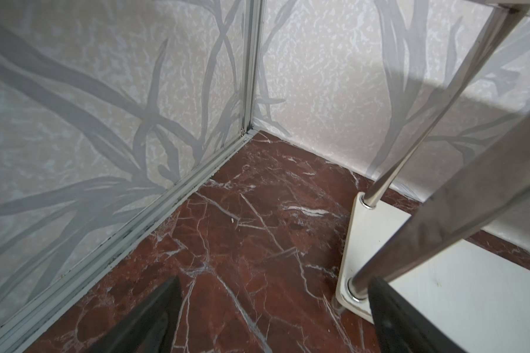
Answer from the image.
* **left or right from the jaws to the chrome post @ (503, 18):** right
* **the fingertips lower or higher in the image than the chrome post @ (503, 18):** lower
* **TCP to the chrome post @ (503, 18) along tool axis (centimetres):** 15.2
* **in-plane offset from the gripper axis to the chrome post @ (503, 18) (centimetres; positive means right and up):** (20.5, 12.5)
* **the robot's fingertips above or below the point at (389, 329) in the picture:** above
